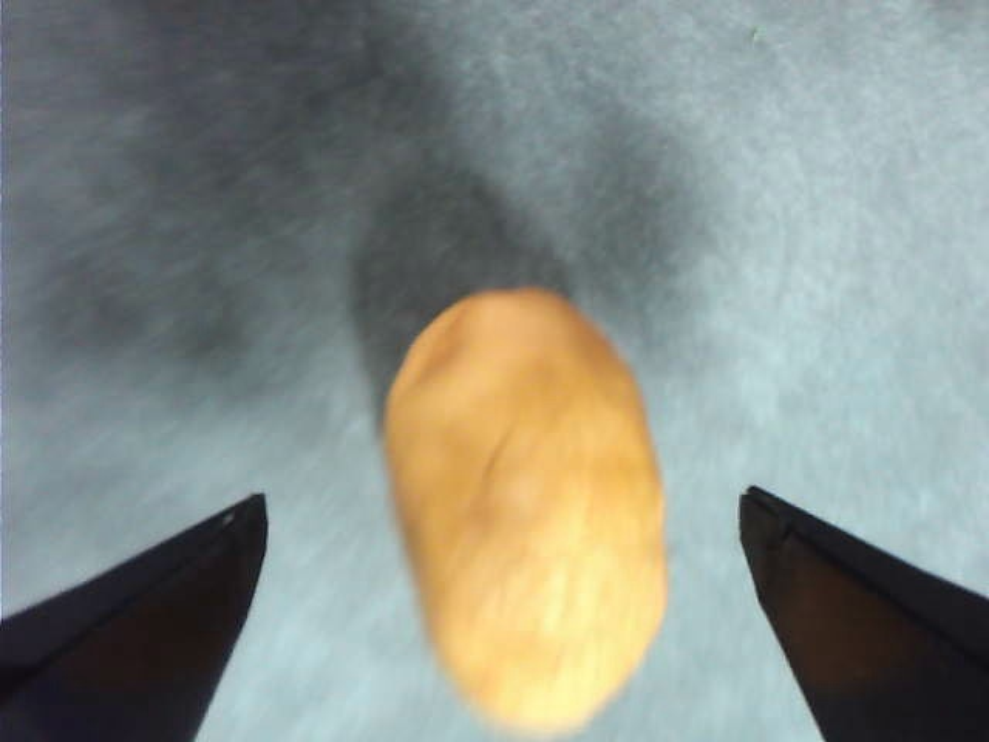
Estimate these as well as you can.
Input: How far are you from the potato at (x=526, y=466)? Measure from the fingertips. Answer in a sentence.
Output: The distance from the fingertips to the potato at (x=526, y=466) is 0.5 in.
